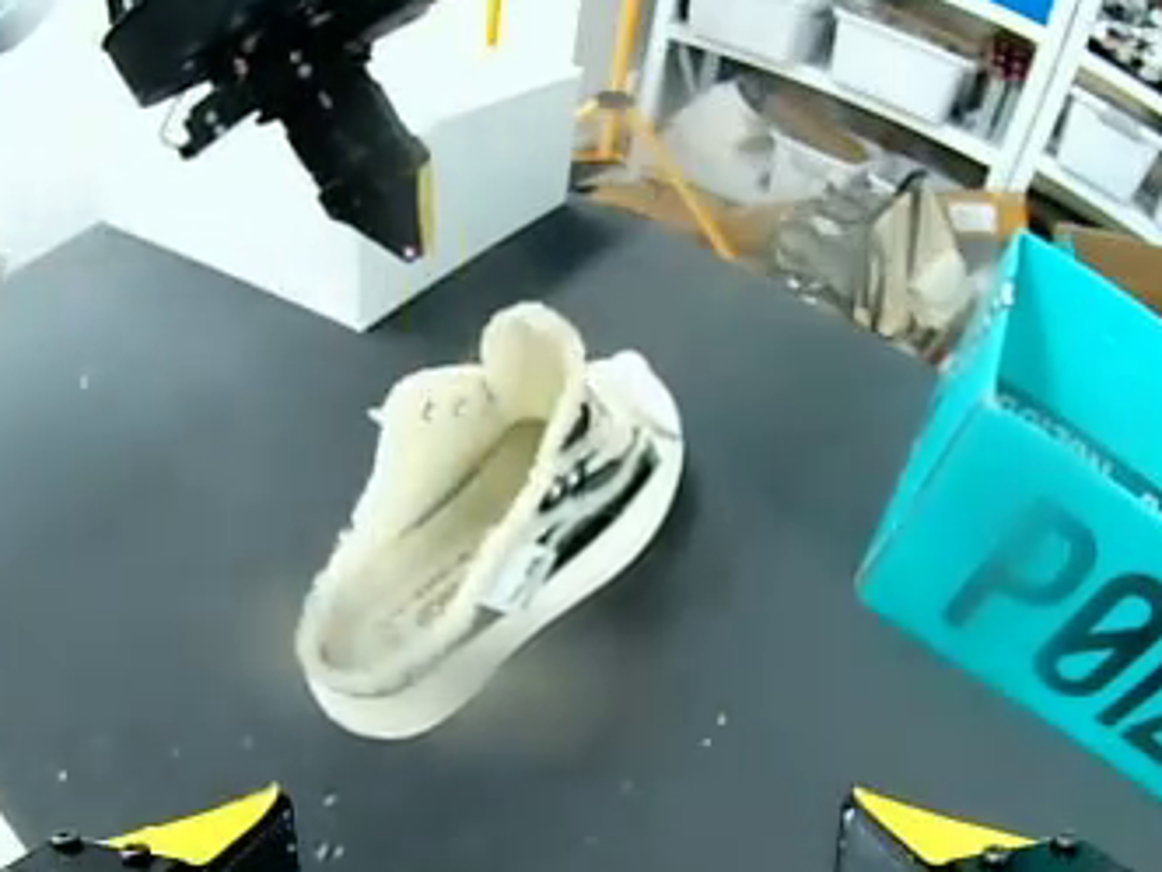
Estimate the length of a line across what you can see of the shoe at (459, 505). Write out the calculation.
True size: about 12.6 cm
Edges: (383, 415), (554, 619)
Apparent size = sqrt((554 - 383)^2 + (619 - 415)^2) = 266 px
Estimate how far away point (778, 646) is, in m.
0.380
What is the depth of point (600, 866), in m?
0.298
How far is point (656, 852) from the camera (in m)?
0.304
